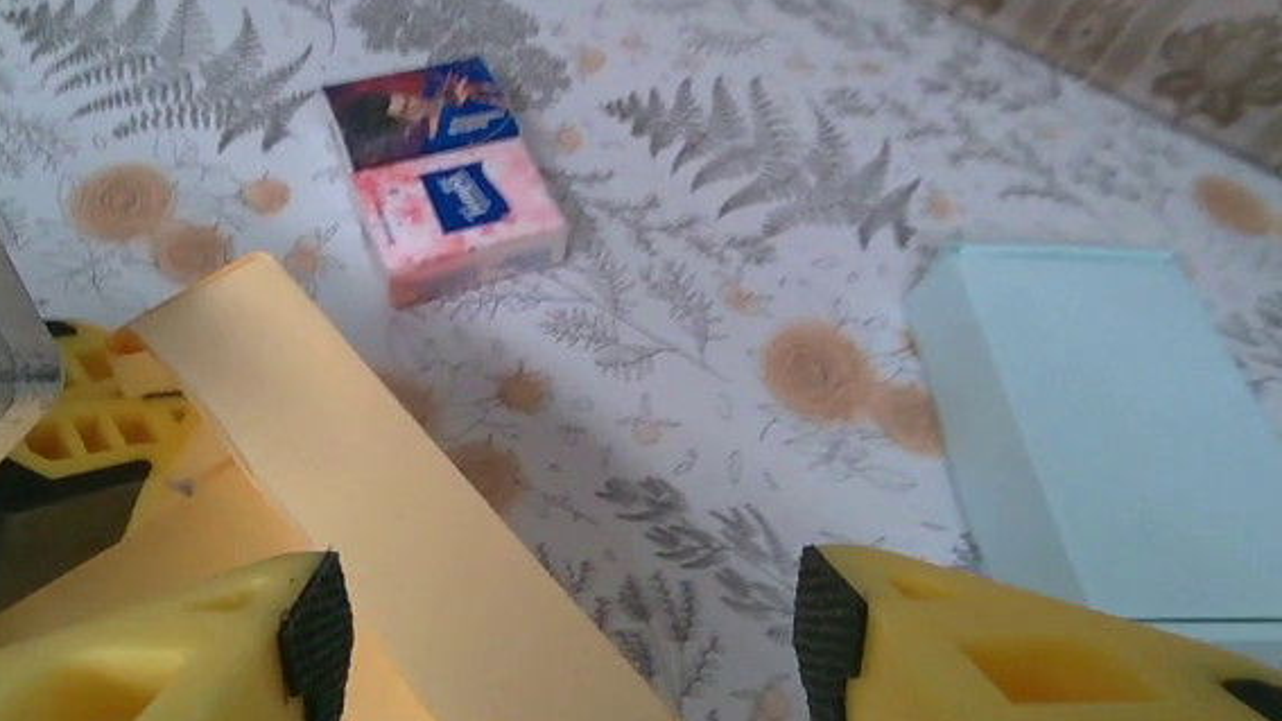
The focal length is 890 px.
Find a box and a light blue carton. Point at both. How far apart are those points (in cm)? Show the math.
Box: at (460, 213), depth ≈ 34.3 cm
Light blue carton: at (1113, 450), depth ≈ 30.2 cm
Offset across the image ≈ 24.5 cm
Depth offset = 34.3 − 30.2 = 4.1 cm
Total distance = √(offset across the image² + depth offset²) = √(24.5² + 4.1²) = 24.8 cm
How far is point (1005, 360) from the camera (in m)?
0.319
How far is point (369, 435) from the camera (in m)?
0.198
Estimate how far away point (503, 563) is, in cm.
18.8
